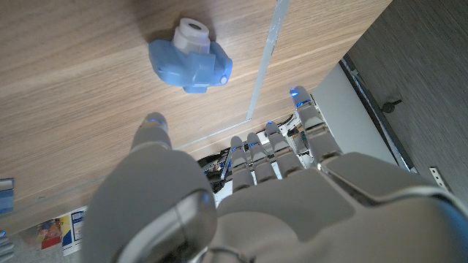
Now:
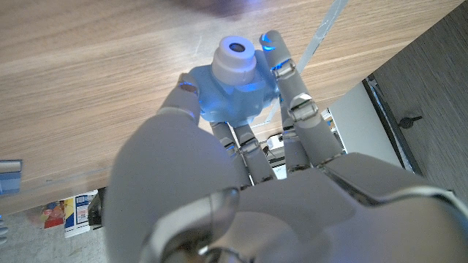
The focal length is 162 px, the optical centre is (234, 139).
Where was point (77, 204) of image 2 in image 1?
[74, 221]
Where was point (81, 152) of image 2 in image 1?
[70, 165]
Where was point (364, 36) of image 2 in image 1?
[314, 35]
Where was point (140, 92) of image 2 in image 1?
[118, 103]
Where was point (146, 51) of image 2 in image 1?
[117, 68]
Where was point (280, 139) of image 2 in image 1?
[265, 135]
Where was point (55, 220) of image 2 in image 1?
[52, 240]
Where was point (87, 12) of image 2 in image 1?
[59, 42]
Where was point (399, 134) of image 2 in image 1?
[383, 118]
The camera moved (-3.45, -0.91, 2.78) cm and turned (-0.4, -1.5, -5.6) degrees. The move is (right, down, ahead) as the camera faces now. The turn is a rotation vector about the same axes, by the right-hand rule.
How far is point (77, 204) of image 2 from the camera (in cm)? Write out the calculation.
Same point in image 1: (74, 221)
Lens distortion: small, but non-square pixels can throw off triangulation
Depth by eye: about 94.1 cm
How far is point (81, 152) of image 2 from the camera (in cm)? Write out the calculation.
Same point in image 1: (70, 165)
Lens distortion: small
Corrected for the turn = (70, 165) rotated by (0.4, 1.5, 5.6) degrees = (77, 148)
Shift in x = 77 - 81 = -4 px, too small to triangulate
Depth by eye: about 32.4 cm
